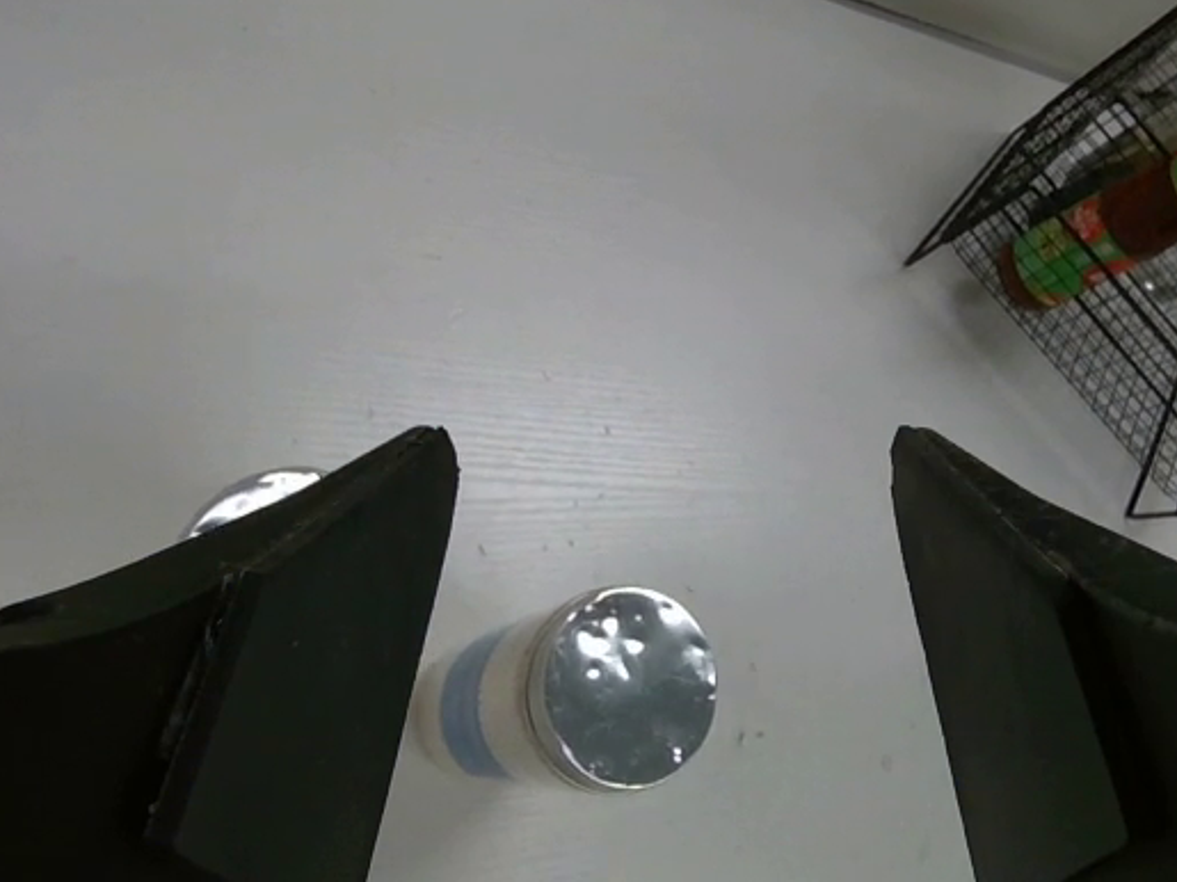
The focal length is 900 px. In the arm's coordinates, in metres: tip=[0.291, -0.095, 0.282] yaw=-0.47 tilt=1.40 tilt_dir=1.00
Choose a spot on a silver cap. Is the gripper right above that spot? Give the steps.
Silver cap: pixel (620, 698)
Going straight down, the gripper lands at: (370, 663)
Error right in the picture ≈ 0.046 m
Error up in the picture ≈ -0.025 m
Picture right, in the arm's axes = (cos(yaw), sin(yaw)) = (cos(-0.47), sin(-0.47)) = (0.892, -0.453)
Picture up, in the arm's axes = (-sin(yaw), cos(yaw)) = (0.453, 0.892)
Move = error right · picture right + error up · picture up = 0.046 · (0.892, -0.453) + (-0.025) · (0.453, 0.892) = (0.030, -0.043) m
New position = tip + move = (0.291, -0.095) + (0.030, -0.043) = (0.321, -0.138) m
Length of the move = √(0.030² + (-0.043)²) = 0.052 m
Lined up (within 0.02 m)? 0.052 ≥ 0.02, so no
